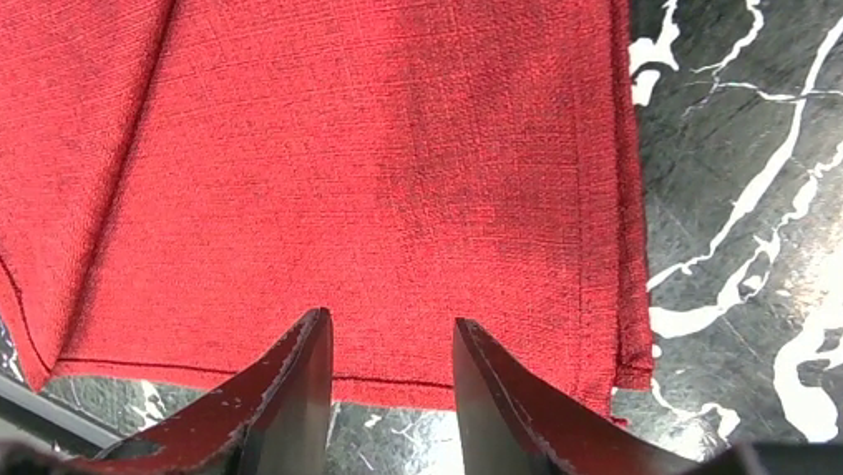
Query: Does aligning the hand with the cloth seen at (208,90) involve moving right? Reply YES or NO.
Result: NO
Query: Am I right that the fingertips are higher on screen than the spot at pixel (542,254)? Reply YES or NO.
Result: NO
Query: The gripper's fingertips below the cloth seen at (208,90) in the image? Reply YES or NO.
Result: YES
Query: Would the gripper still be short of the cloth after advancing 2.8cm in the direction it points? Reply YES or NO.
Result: YES
